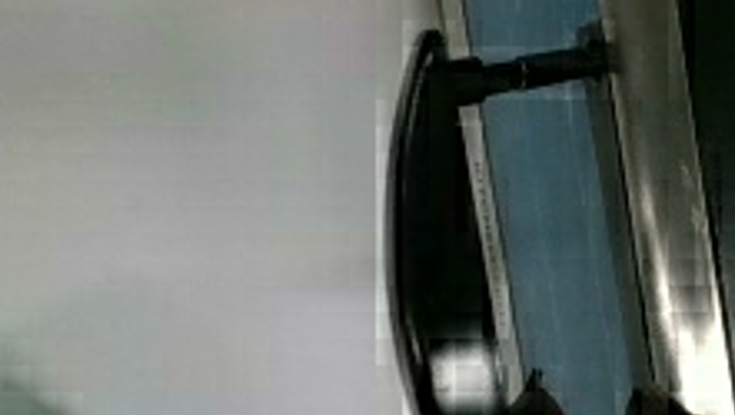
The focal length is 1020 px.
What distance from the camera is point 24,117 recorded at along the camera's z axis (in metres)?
0.396

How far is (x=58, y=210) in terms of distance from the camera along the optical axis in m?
0.394

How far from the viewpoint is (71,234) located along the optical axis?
393mm

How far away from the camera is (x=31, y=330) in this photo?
391 mm

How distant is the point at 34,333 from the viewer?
1.284 feet

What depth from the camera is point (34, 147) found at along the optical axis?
39.6cm
